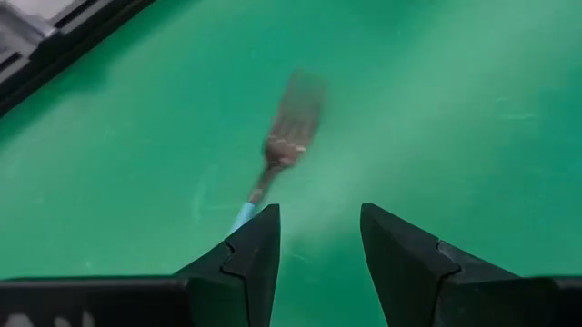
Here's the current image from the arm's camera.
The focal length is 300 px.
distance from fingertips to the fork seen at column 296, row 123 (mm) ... 77
